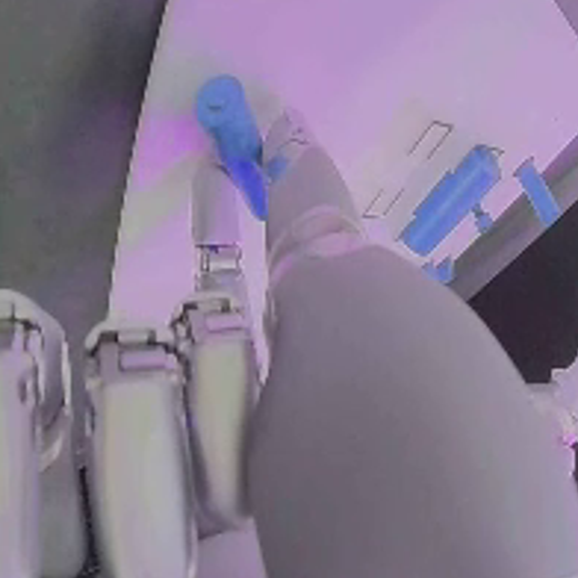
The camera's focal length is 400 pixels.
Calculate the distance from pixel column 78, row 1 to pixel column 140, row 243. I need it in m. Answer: 0.08m
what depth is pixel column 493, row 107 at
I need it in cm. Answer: 19cm
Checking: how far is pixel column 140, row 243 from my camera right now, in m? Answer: 0.15m
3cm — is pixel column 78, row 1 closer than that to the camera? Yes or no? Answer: no
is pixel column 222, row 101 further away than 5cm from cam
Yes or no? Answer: yes
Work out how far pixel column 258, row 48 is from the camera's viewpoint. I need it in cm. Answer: 10cm
